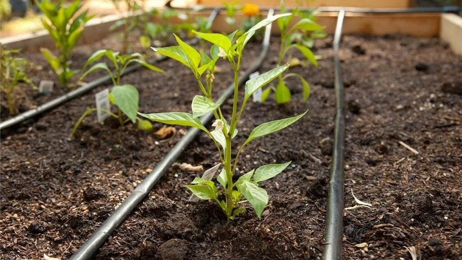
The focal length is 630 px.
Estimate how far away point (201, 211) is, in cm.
79.5
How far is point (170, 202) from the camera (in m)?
0.826
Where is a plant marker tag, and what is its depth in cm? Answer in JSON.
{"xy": [206, 178], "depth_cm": 79.1}
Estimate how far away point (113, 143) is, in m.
0.992
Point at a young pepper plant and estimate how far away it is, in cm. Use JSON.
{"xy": [220, 122], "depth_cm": 68.5}
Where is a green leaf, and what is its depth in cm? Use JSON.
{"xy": [176, 119], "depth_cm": 68.4}
